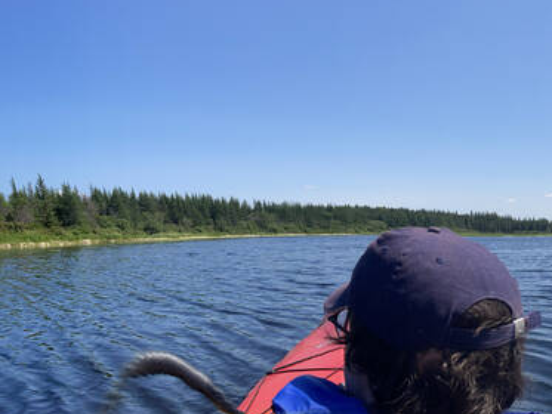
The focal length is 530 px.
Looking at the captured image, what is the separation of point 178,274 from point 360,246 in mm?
38244

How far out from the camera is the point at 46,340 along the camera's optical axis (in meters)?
14.4

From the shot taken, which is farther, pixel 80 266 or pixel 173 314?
pixel 80 266

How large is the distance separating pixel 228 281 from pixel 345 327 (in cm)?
2418

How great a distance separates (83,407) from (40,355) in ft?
13.1

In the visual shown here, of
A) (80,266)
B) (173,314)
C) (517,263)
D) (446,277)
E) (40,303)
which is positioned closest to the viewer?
(446,277)

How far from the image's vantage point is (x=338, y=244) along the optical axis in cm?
7278

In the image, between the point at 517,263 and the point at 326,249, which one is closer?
the point at 517,263

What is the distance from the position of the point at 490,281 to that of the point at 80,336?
14247mm

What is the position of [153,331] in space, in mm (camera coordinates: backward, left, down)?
(-14739, 2614, 3052)

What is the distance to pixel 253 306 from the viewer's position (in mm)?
17419

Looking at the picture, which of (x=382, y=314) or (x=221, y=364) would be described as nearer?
(x=382, y=314)

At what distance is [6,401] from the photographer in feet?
32.2

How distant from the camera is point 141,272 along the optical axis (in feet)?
109

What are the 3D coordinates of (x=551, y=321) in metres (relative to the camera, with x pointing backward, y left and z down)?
(-11.54, -6.63, 2.86)

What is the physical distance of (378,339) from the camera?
1.77m

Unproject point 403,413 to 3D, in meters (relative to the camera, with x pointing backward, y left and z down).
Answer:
(-1.66, -0.42, 0.66)

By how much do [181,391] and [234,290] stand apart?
1307cm

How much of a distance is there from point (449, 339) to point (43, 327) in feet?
52.4

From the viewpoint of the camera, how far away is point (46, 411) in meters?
9.21

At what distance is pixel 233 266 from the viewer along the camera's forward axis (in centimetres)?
3565

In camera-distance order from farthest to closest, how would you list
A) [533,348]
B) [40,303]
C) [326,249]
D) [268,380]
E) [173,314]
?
[326,249] > [40,303] > [173,314] > [533,348] > [268,380]

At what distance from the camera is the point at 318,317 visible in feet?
48.2
